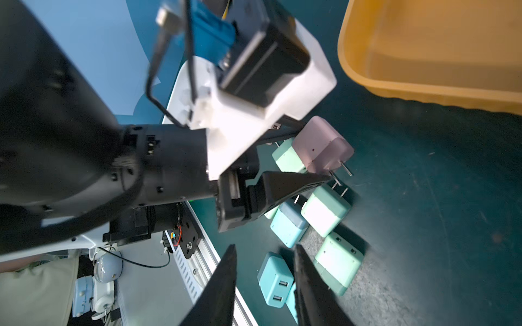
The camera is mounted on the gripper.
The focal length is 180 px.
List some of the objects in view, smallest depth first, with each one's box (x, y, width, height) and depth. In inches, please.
1. mint green charger: [313, 232, 51, 64], 8.0 in
2. mint green charger: [301, 185, 50, 52], 8.5 in
3. light blue charger: [257, 252, 37, 56], 8.9 in
4. light blue charger: [271, 199, 38, 49], 9.5 in

